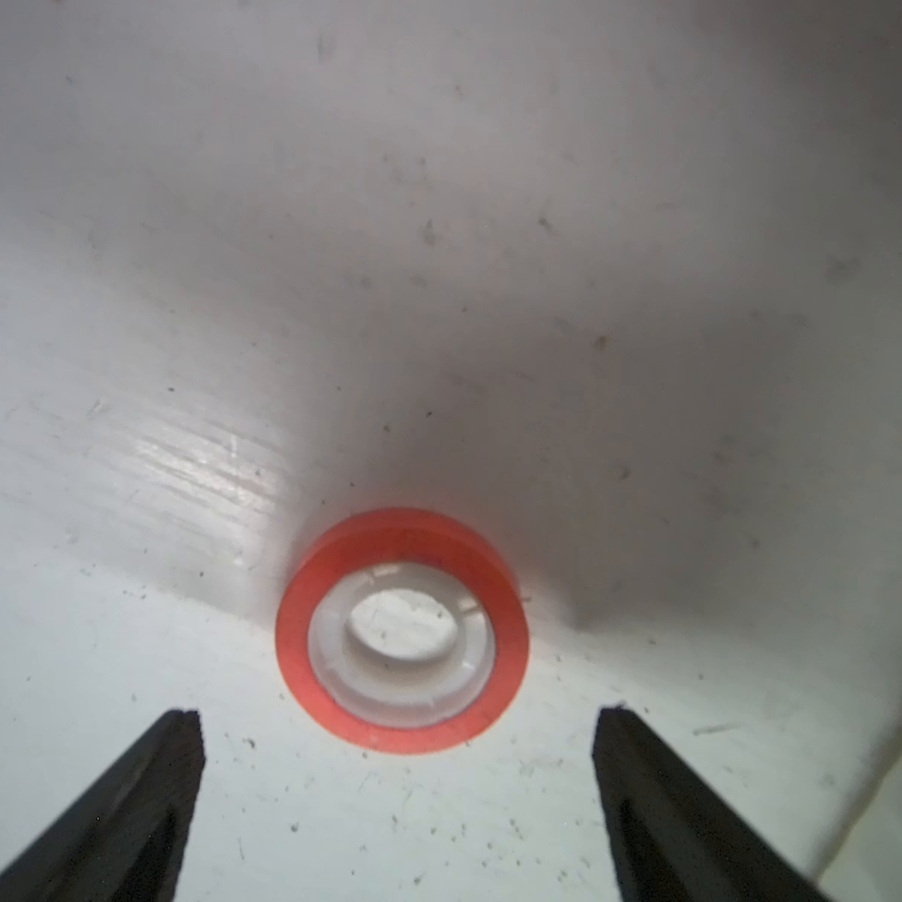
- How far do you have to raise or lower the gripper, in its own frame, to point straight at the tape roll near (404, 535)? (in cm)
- 3 cm up
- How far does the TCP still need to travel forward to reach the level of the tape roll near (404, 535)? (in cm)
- approximately 2 cm
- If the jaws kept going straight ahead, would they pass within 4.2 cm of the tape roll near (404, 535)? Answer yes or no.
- yes
